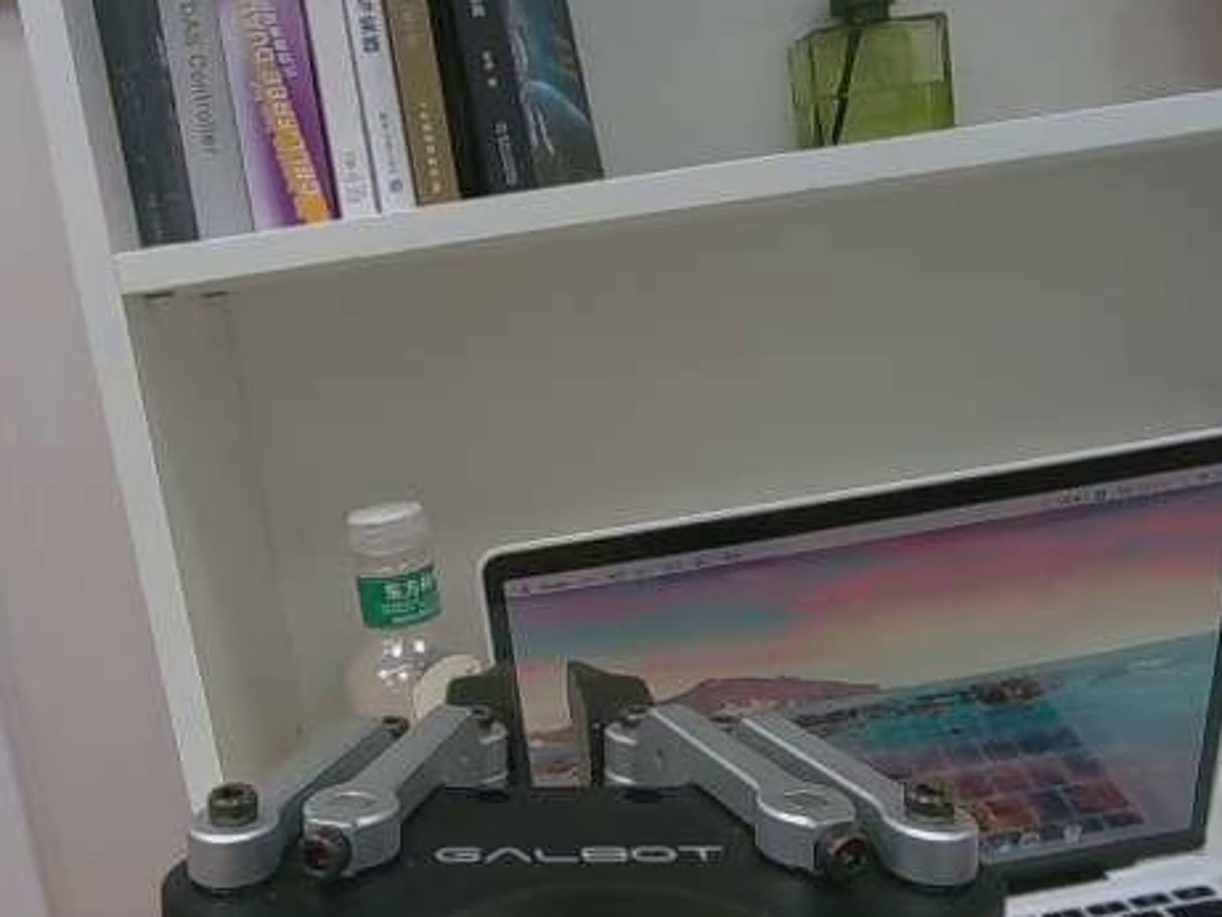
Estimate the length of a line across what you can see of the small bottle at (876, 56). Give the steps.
Real size ~ 9.8 cm
Edge pixels: (791, 67), (948, 47)
Size in the image = sqrt((948 - 791)**2 + (67 - 47)**2) = 158 px
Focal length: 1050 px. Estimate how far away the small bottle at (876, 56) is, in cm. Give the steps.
Depth = focal length * real size / size in the image = 1050 * 9.8 / 158 = 65.1 cm
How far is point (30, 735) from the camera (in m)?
0.75
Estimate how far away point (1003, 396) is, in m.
0.74
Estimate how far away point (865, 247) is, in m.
0.72
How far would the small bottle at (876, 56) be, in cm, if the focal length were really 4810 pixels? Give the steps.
Depth = focal length * real size / size in the image = 4810 * 9.8 / 158 = 298.3 cm
